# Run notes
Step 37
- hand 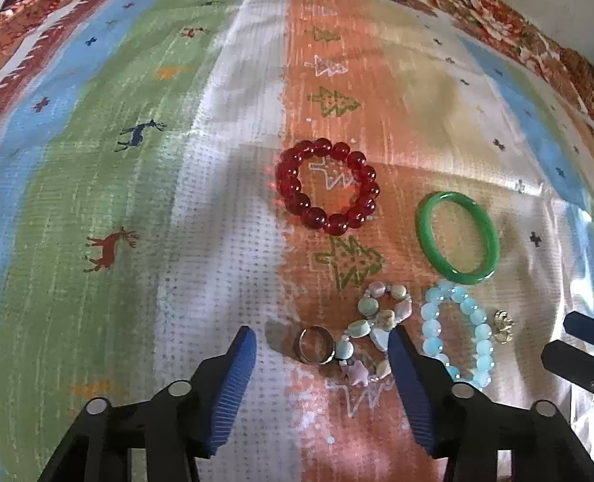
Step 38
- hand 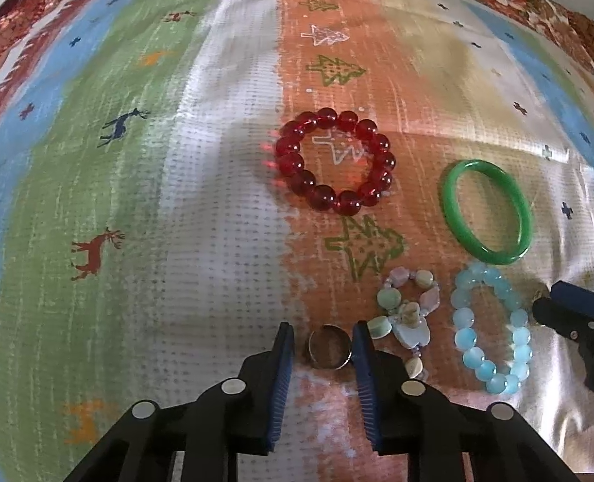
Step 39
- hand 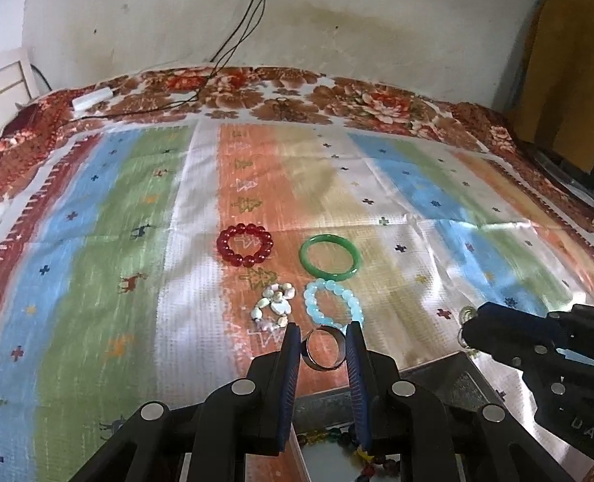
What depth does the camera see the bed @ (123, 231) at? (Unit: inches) 13.4
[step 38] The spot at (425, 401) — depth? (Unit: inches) 2.6
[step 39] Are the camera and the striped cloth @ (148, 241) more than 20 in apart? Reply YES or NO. NO.
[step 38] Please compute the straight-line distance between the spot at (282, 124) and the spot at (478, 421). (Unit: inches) 6.8
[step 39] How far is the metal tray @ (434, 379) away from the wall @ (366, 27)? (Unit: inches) 44.9
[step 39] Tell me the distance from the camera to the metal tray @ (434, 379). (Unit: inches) 7.7
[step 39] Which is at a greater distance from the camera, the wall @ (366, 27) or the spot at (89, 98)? wall @ (366, 27)
